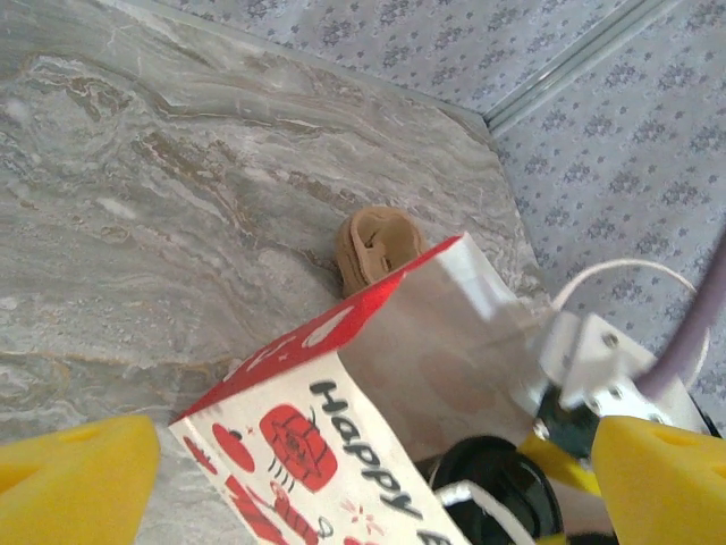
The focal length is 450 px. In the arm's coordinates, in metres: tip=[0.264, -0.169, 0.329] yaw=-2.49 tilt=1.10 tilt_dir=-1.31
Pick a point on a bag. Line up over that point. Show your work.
Bag: at (340, 442)
Going straight down, the gripper lands at: (115, 499)
Error right in the picture: about 0.049 m
Error up in the picture: about 0.016 m
Picture right, in the arm's axes = (cos(yaw), sin(yaw)) = (cos(-2.49), sin(-2.49)) = (-0.795, -0.606)
Picture up, in the arm's axes = (-sin(yaw), cos(yaw)) = (0.606, -0.795)
Move = error right * picture right + error up * picture up = 0.049 * (-0.795, -0.606) + 0.016 * (0.606, -0.795) = (-0.029, -0.042) m
Goal = tip + move = (0.264, -0.169) + (-0.029, -0.042) = (0.235, -0.211) m
Length of the move = sqrt((-0.029)^2 + (-0.042)^2) = 0.051 m
Lined up to begin with (within 0.02 m)? 0.051 >= 0.02, so no
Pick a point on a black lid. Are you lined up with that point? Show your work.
Black lid: at (499, 488)
Going straight down, the gripper lands at: (115, 499)
Error right in the picture: about 0.145 m
Error up in the picture: about 0.001 m
Picture right, in the arm's axes = (cos(yaw), sin(yaw)) = (cos(-2.49), sin(-2.49)) = (-0.795, -0.606)
Picture up, in the arm's axes = (-sin(yaw), cos(yaw)) = (0.606, -0.795)
Move = error right * picture right + error up * picture up = 0.145 * (-0.795, -0.606) + 0.001 * (0.606, -0.795) = (-0.115, -0.089) m
Goal = tip + move = (0.264, -0.169) + (-0.115, -0.089) = (0.149, -0.258) m
Length of the move = sqrt((-0.115)^2 + (-0.089)^2) = 0.145 m
Lined up (within 0.02 m)? 0.145 >= 0.02, so no
